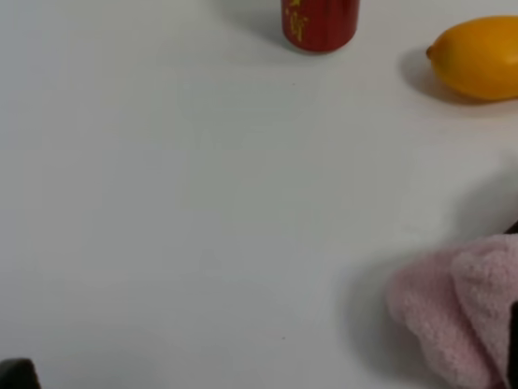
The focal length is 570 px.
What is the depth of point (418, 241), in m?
0.362
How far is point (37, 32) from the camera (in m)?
0.509
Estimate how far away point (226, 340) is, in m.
0.330
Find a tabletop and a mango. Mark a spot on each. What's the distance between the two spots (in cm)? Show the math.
Tabletop: pixel (168, 204), depth ~ 38.8 cm
Mango: pixel (506, 56), depth ~ 38.3 cm
Gap in the image plane ~ 24.7 cm
Depth gap = 38.8 - 38.3 = 0.5 cm
Total distance = sqrt(gap in the image plane**2 + depth gap**2) = sqrt(24.7**2 + 0.5**2) = 24.7 cm
